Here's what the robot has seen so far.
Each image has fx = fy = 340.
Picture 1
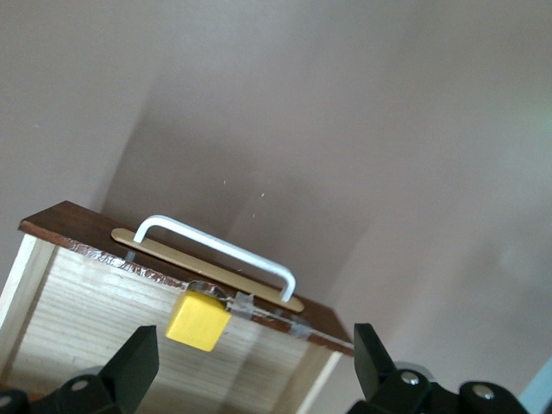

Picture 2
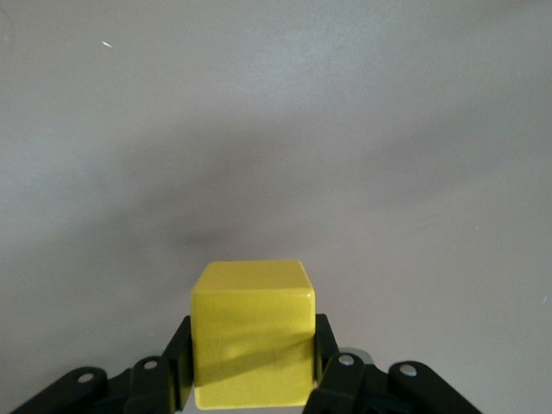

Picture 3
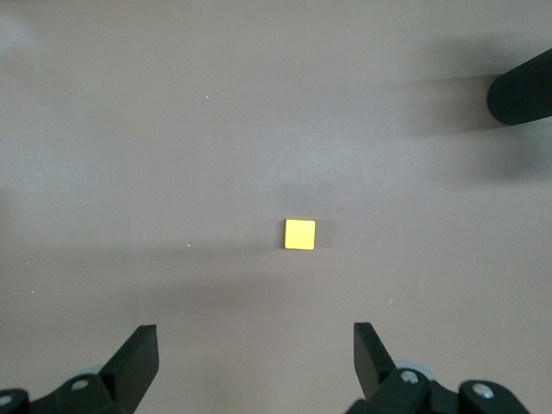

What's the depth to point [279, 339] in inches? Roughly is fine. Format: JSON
{"result_in": 25}
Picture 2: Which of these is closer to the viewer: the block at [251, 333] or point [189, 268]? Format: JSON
{"result": "block at [251, 333]"}
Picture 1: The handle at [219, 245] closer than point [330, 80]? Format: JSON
{"result": true}
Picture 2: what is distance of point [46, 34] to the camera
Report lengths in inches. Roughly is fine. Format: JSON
{"result_in": 10}
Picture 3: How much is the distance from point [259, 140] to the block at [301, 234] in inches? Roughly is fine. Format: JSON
{"result_in": 7}
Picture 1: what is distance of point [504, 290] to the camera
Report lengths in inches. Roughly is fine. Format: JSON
{"result_in": 22}
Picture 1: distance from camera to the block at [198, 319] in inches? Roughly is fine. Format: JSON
{"result_in": 12}
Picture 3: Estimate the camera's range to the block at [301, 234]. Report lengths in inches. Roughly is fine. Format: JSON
{"result_in": 22}
